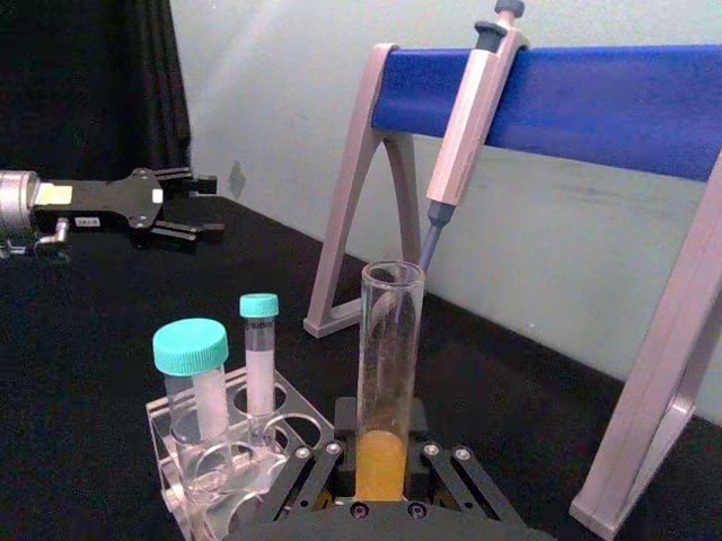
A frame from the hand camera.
What is the distance between the camera and the spot at (441,481)?
a. 12.4 cm
b. 38.6 cm
c. 21.9 cm
a
In this image, is the spot at (283,306) over 100 cm away from the camera?
a. Yes
b. No
b
Who's farther from the camera here, the spot at (60,494) or the spot at (371,188)?
a. the spot at (371,188)
b. the spot at (60,494)
a
Give the range difference of the spot at (18,365) relative to the spot at (582,99).
a. 11.8 cm
b. 24.5 cm
c. 2.7 cm
d. 5.7 cm
a
Depth of the spot at (710,184) from the viewer?
a. 21.9 cm
b. 40.0 cm
a
What is the direct line distance between the spot at (710,184) and the spot at (60,494)?
a. 80.5 cm
b. 20.4 cm
c. 159.7 cm
d. 40.6 cm
d
